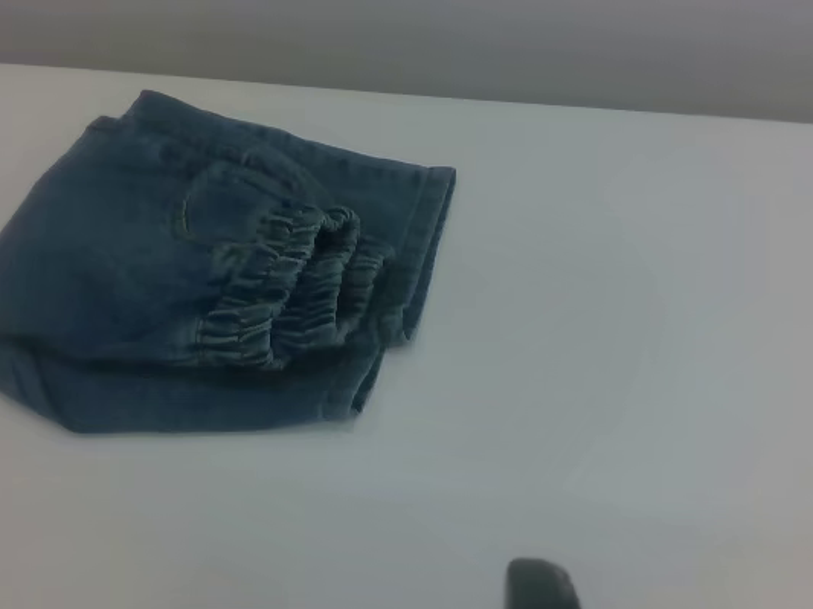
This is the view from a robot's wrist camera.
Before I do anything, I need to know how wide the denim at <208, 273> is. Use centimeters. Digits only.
27.0
